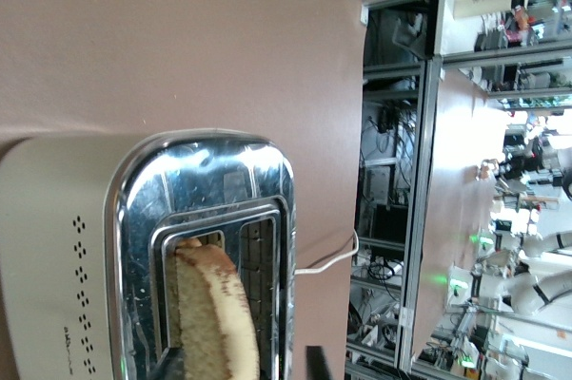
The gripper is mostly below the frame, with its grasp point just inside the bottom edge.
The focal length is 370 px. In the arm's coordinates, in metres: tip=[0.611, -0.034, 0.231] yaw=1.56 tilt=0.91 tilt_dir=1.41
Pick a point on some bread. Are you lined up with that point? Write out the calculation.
Bread: pixel (212, 332)
Spot straight below the gripper: (217, 350)
Offset right in the picture ≈ 0.002 m
Offset up in the picture ≈ 0.007 m
Picture right, in the arm's axes = (cos(yaw), sin(yaw)) = (cos(1.56), sin(1.56)) = (0.011, 1.000)
Picture up, in the arm's axes = (-sin(yaw), cos(yaw)) = (-1.000, 0.011)
Move = offset right × picture right + offset up × picture up = 0.002 × (0.011, 1.000) + 0.007 × (-1.000, 0.011) = (-0.007, 0.002) m
New position = tip + move = (0.611, -0.034) + (-0.007, 0.002) = (0.604, -0.032) m
Length of the move = √((-0.007)² + 0.002²) = 0.007 m
Lined up (within 0.02 m)? 0.007 < 0.02, so yes
